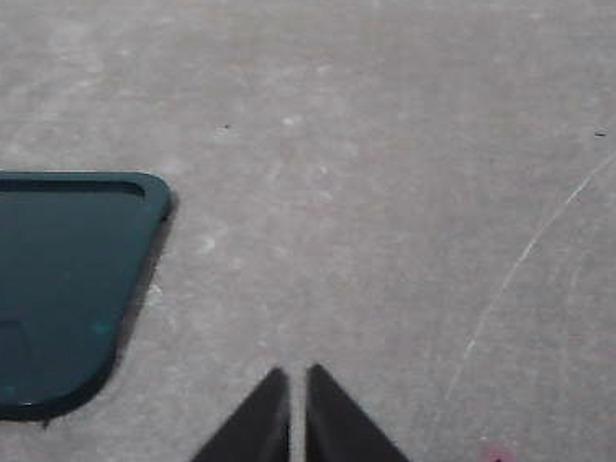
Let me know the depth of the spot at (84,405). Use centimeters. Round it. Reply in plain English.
Close to 27 centimeters.
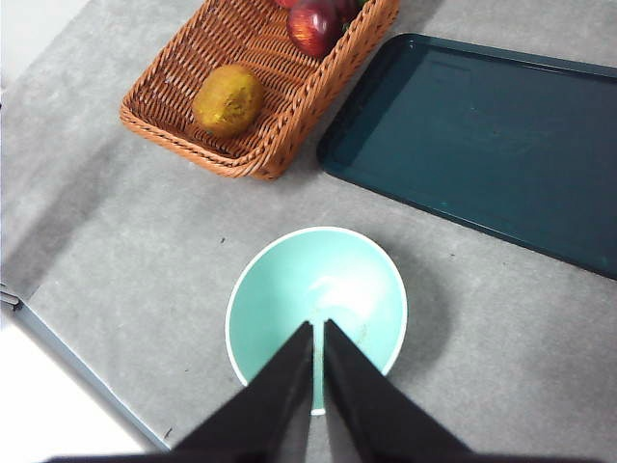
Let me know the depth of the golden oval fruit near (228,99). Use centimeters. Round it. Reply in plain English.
Close to 39 centimeters.
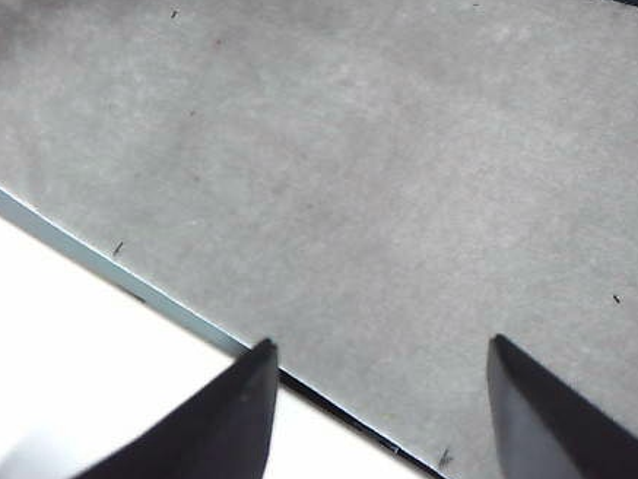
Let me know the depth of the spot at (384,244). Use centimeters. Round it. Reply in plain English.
Close to 34 centimeters.
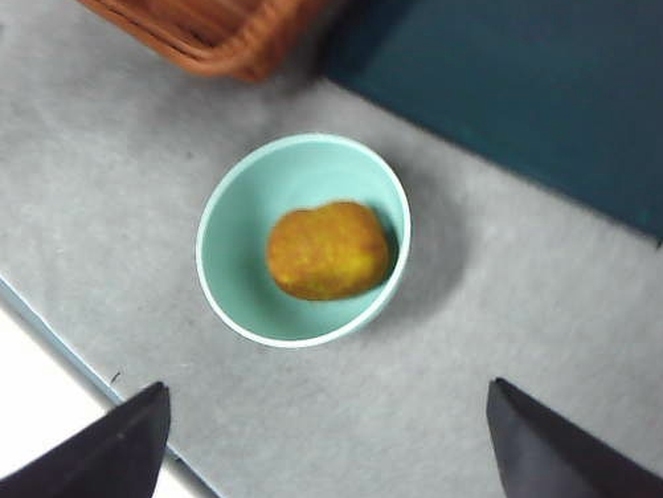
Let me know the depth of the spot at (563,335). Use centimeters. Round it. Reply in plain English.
Close to 31 centimeters.
